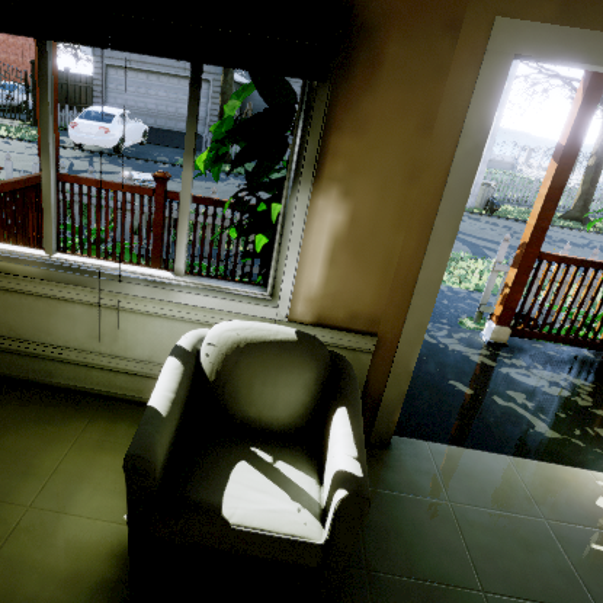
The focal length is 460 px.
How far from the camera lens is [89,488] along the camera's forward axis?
6.86 feet

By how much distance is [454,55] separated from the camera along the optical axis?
6.90 feet

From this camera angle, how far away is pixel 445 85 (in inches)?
84.5

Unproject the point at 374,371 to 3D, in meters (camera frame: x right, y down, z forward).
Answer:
(0.40, 0.40, 2.69)

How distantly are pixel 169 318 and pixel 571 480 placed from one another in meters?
2.55

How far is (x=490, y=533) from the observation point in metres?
2.39

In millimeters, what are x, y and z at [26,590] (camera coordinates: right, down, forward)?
(-1020, 1070, 1617)

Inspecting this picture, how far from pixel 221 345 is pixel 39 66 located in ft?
5.28

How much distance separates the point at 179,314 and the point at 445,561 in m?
1.76

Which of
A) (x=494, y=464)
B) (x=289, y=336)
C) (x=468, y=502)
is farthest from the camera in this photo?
(x=494, y=464)

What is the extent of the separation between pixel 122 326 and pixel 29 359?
66 cm

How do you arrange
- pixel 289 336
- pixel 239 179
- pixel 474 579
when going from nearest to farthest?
pixel 289 336 < pixel 474 579 < pixel 239 179

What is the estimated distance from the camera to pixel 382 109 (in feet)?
7.15

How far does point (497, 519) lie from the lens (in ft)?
8.17

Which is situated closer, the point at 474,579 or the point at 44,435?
the point at 474,579

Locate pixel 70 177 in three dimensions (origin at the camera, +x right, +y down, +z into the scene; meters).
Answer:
(-2.13, -1.13, 4.07)

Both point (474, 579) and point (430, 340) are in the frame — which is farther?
point (430, 340)

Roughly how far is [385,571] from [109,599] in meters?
1.14

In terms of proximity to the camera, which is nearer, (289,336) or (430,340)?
(289,336)

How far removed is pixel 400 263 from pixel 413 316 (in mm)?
301

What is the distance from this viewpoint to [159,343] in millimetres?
2610

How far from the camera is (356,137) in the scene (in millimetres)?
2223

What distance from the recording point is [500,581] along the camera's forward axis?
2136mm
